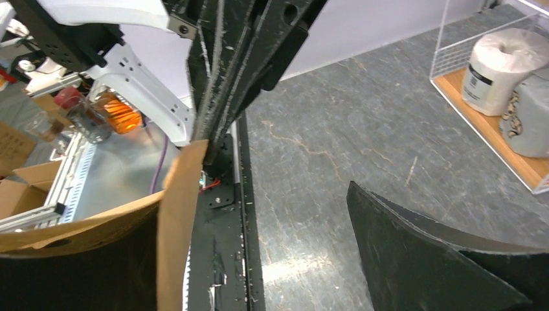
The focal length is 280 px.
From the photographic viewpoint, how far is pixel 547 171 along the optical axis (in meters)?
0.440

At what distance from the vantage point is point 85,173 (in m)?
0.801

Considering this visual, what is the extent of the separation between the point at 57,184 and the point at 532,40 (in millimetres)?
1141

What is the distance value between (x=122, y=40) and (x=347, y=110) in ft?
1.527

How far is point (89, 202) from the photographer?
734 millimetres

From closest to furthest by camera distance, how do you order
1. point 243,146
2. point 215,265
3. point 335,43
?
1. point 215,265
2. point 243,146
3. point 335,43

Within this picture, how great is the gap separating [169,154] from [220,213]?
0.845ft

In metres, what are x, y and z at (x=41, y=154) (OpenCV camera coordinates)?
(-1.900, -0.013, 2.265)

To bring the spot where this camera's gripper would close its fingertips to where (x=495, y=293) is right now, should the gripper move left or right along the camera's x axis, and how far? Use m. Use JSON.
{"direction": "right", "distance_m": 0.046}

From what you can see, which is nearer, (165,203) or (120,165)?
(165,203)

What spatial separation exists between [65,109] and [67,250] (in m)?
0.946

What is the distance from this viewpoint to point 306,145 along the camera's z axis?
62.8cm

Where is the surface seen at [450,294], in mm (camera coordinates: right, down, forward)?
(41, 32, 64)

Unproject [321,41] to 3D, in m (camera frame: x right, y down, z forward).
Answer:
(0.131, -0.315, 0.762)

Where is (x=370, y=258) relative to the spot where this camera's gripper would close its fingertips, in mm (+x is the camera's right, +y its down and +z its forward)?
(42, 25, -35)

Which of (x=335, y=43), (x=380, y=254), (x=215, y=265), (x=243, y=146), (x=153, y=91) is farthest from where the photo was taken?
(x=335, y=43)

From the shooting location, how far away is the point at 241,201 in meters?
0.597

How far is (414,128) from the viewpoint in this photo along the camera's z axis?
1.867 feet

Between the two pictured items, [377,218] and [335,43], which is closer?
[377,218]

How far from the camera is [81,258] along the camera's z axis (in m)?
0.062

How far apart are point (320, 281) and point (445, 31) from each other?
26.59 inches

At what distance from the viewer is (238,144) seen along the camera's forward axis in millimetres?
692

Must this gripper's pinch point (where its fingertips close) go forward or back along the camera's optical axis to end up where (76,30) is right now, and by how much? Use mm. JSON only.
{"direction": "forward", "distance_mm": 211}

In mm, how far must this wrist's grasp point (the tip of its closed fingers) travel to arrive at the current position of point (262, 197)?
443

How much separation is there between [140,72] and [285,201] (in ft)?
1.142

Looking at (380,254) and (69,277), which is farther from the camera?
(380,254)

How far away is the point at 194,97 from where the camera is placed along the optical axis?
0.157m
